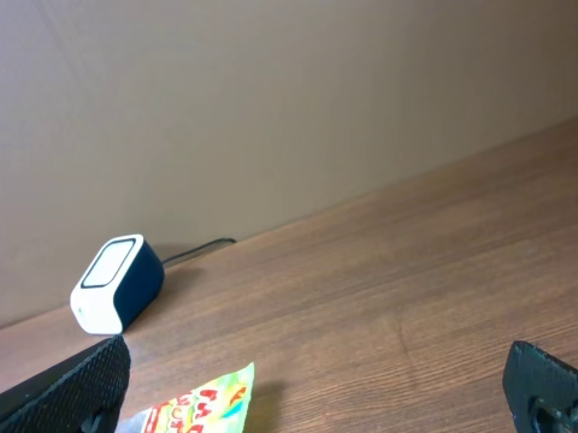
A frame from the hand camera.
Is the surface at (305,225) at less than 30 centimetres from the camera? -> No.
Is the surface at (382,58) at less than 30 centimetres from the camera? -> No.
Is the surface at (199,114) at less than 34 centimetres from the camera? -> No.
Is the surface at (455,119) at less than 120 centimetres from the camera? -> Yes.
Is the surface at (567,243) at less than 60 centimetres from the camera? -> Yes.
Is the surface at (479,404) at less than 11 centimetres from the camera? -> No.
